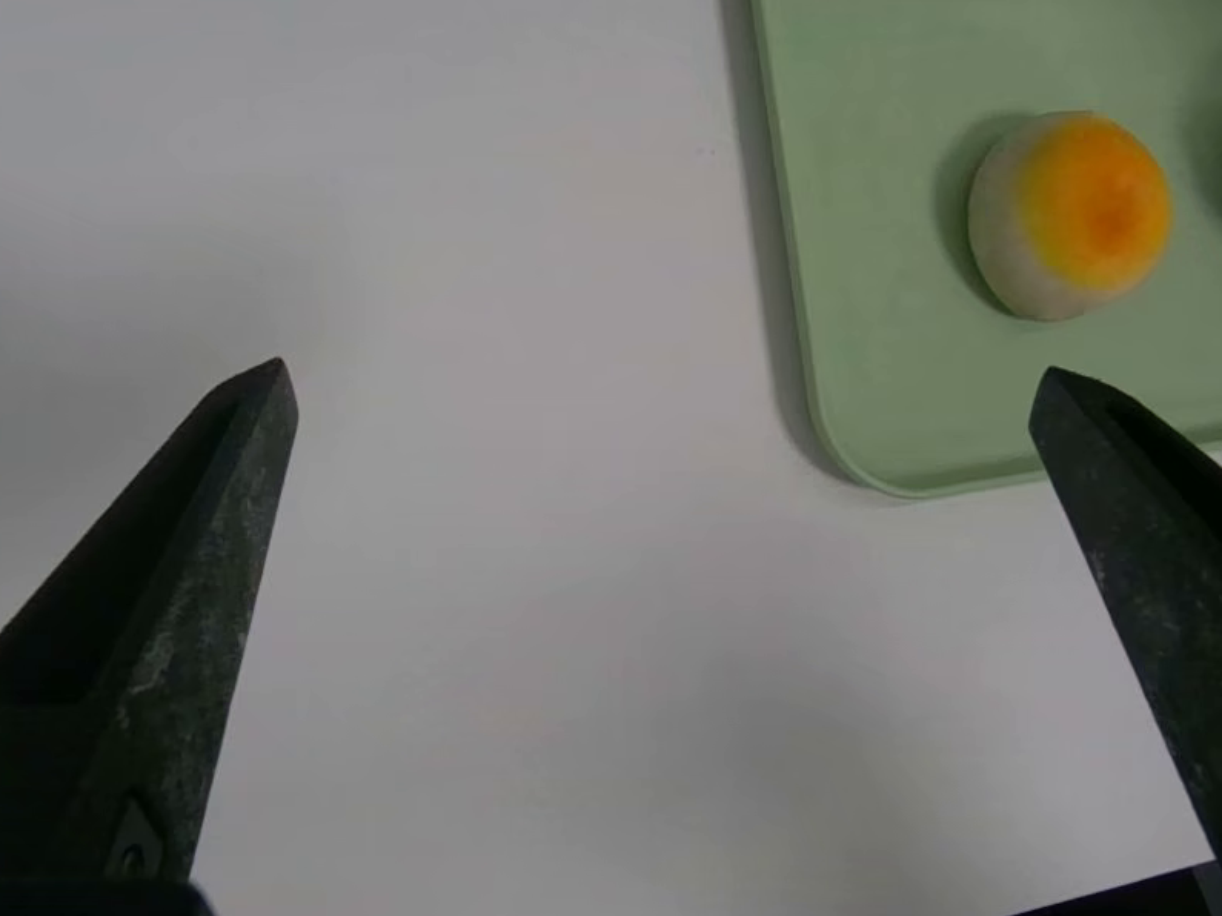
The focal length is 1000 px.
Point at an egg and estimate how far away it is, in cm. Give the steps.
Location: (1065, 200)
Opposite edges: (974, 257), (1157, 166)
Apparent span = √((1157 - 974)² + (257 - 166)²) = 204 px
True span ≈ 6.1 cm
Distance = focal length × true span / apparent span = 1000 × 6.1 / 204 = 29.9 cm
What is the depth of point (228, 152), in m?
0.281
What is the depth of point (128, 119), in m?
0.276
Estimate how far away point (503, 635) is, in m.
0.291
